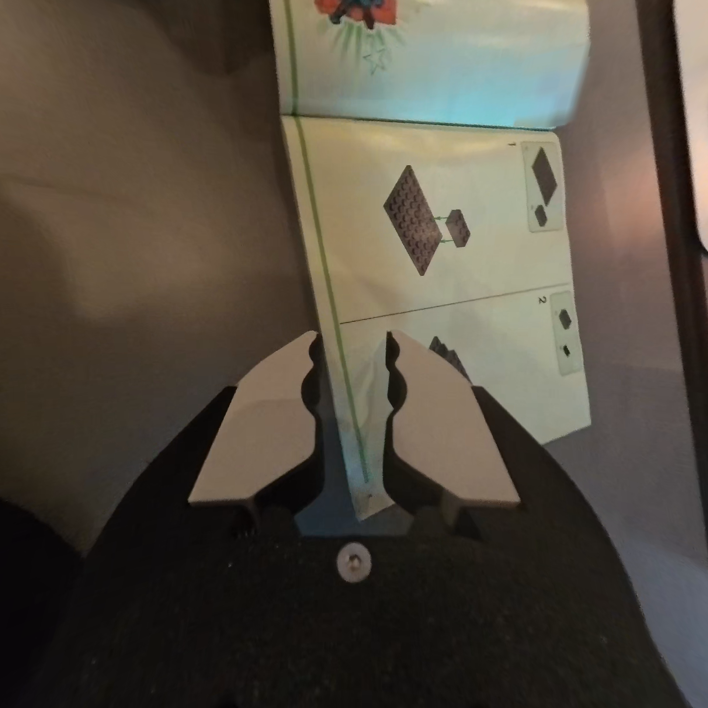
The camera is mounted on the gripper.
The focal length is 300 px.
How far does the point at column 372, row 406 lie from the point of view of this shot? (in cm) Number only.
15.6
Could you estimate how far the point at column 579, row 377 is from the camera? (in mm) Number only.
203
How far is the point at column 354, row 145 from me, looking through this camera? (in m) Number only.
0.149
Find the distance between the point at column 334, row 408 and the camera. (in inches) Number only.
5.9
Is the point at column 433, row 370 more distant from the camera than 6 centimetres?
yes
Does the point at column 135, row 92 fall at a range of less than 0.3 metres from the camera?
yes
